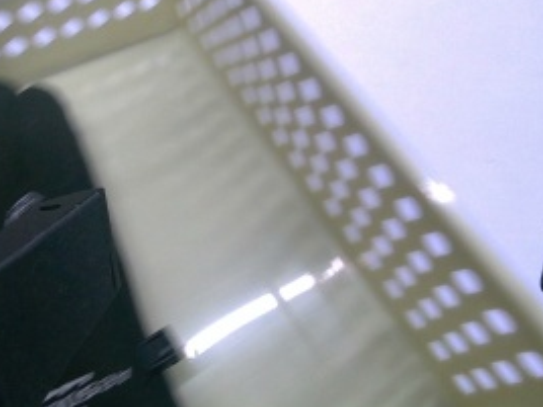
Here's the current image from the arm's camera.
closer to camera: the surface at (x=339, y=152) or the surface at (x=47, y=308)? Answer in a sentence. -> Between the surface at (x=339, y=152) and the surface at (x=47, y=308), the lens is nearest to the surface at (x=47, y=308).
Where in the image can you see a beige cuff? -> I can't spot any beige cuff.
Which is further into the scene, the surface at (x=65, y=17) or the surface at (x=130, y=288)? Answer in a sentence. -> Comparing the surface at (x=130, y=288) and the surface at (x=65, y=17), the more distant object is the surface at (x=65, y=17).
